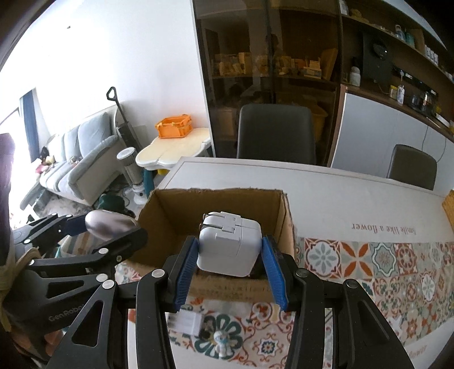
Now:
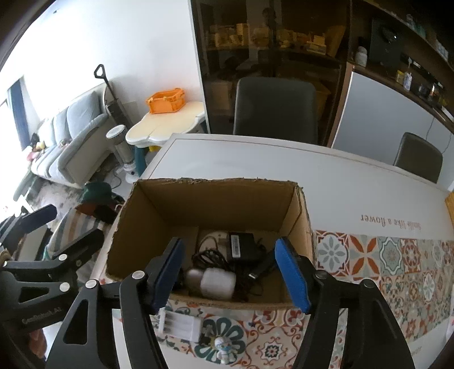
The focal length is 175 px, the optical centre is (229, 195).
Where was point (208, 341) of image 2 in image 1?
[208, 336]
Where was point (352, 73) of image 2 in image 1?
[346, 94]
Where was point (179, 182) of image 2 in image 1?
[189, 192]
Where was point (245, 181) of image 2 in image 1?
[241, 190]
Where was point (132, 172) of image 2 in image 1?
[140, 194]
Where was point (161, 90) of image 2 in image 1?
[169, 116]
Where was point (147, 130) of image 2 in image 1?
[156, 154]
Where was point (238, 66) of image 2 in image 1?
[242, 93]
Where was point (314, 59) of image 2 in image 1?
[310, 83]
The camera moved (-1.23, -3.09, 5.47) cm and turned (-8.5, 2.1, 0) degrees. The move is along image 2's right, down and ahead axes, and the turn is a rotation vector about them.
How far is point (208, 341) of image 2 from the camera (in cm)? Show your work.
In image 1: (208, 336)
Lens distortion: too large to triangulate
Depth ≈ 21.7 cm
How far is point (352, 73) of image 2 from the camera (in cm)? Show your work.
In image 1: (346, 94)
Lens distortion: too large to triangulate
Depth ≈ 54.3 cm
